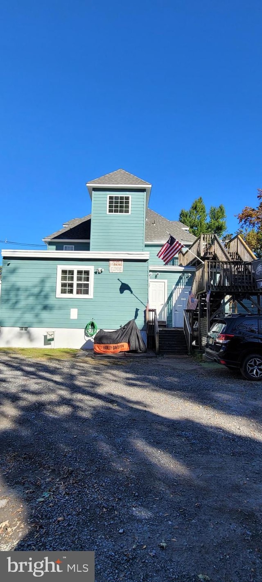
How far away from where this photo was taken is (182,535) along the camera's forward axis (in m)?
2.20

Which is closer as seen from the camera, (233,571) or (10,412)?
(233,571)

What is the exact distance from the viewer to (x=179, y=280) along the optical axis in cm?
1555

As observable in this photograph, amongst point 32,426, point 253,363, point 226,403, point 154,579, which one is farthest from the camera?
point 253,363

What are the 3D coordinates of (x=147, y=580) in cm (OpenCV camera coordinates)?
(10, 179, 181)

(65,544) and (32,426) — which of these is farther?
(32,426)

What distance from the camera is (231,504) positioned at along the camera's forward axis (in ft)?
8.49

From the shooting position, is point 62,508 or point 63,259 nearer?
point 62,508

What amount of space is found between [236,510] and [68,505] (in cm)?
142

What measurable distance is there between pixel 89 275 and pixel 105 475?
10497 mm

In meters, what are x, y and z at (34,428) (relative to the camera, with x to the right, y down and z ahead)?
(-1.36, 1.95, 4.16)

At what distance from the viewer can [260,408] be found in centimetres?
521

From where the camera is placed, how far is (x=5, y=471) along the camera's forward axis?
304 cm

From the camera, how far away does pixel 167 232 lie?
1958 centimetres

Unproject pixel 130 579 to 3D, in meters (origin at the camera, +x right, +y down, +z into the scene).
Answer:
(0.00, 1.78, 1.82)

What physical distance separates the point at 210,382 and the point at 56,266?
338 inches

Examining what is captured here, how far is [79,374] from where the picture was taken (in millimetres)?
7773

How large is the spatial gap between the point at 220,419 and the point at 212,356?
3184 mm

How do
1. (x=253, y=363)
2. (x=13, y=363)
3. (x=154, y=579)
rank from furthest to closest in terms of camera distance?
(x=13, y=363)
(x=253, y=363)
(x=154, y=579)

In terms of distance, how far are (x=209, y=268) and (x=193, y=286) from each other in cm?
294

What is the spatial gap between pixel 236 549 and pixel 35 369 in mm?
6987

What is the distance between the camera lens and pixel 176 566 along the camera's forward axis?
6.31 feet

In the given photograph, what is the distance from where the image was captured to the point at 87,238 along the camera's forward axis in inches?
734
